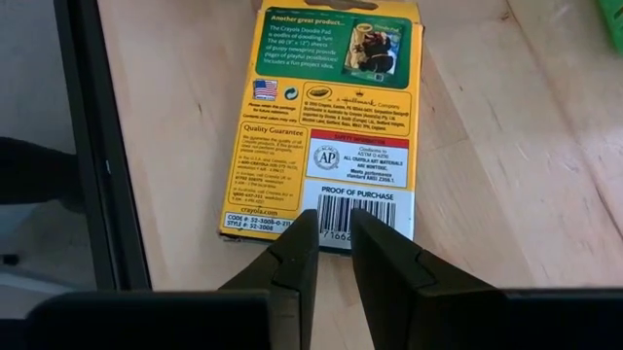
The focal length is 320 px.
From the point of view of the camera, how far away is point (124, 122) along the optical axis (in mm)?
139

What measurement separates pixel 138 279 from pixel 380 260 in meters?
0.10

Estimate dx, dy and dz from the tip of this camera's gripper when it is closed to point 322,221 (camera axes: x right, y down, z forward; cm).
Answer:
(-0.6, -0.1, 1.2)

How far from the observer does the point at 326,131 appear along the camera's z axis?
12.9 centimetres

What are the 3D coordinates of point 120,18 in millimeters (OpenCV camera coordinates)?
(-91, -75, 150)

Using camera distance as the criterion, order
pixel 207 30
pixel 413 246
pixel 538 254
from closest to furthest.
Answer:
pixel 413 246, pixel 538 254, pixel 207 30

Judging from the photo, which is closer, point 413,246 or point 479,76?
point 413,246

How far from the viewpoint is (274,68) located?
0.14m

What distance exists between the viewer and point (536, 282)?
0.12 metres

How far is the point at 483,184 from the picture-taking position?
0.422ft

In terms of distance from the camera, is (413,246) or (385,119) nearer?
(413,246)

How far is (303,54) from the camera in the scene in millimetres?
136

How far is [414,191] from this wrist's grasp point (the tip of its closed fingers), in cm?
3.5

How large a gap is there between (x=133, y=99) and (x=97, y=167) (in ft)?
0.11

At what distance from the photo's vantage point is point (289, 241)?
7.9 centimetres

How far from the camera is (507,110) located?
0.442 ft

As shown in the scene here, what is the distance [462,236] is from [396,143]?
45mm

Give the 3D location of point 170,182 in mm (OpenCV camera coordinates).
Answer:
(-59, 3, 133)

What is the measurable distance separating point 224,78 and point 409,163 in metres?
0.09

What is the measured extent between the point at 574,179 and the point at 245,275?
13.8 cm

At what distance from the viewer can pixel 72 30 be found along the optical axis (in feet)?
0.48

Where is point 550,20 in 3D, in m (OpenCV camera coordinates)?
(0.109, -0.071, 0.143)

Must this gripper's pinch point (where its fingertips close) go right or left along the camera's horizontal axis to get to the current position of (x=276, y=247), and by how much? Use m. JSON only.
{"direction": "left", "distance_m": 0.019}

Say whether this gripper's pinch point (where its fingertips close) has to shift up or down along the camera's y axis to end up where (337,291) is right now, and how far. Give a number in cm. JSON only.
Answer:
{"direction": "down", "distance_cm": 2.6}

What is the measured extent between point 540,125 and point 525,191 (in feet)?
0.10

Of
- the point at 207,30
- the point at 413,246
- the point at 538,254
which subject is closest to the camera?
the point at 413,246

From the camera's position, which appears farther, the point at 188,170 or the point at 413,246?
the point at 188,170
